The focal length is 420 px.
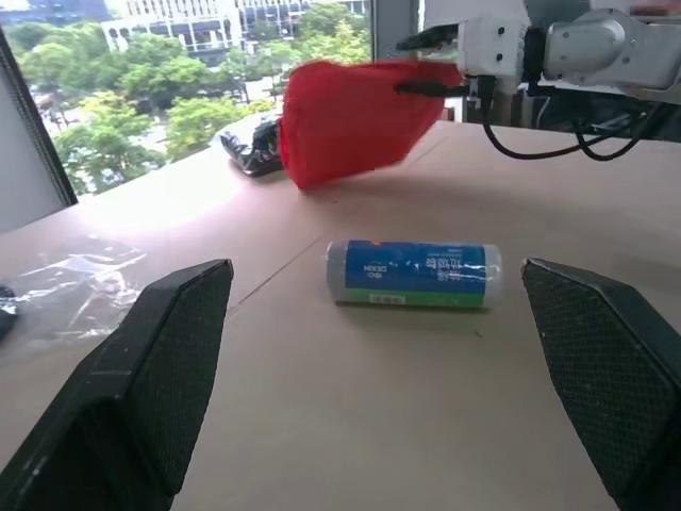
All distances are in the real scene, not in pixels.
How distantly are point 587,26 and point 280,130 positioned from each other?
0.349 metres

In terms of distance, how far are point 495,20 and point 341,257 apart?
23.6 cm

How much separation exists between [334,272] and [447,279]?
0.092 metres

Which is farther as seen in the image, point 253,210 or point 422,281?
point 253,210

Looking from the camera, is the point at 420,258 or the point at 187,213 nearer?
the point at 420,258

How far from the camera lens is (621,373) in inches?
2.62

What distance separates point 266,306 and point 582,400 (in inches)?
12.69

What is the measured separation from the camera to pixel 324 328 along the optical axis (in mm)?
351

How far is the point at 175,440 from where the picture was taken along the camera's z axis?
2.71 inches

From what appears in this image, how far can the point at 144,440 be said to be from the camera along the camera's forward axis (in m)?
0.061

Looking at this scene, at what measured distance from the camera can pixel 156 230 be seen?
525 mm

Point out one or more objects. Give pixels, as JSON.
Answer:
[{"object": "red pouch", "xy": [356, 122]}]

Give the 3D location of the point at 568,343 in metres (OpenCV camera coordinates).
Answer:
(0.045, 0.017, 0.082)

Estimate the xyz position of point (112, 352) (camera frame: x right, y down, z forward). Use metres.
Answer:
(-0.033, 0.014, 0.061)

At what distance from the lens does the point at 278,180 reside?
65.9cm

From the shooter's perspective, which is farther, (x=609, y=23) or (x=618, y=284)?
(x=609, y=23)

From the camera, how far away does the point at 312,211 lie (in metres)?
0.549

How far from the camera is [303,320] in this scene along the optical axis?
360 millimetres
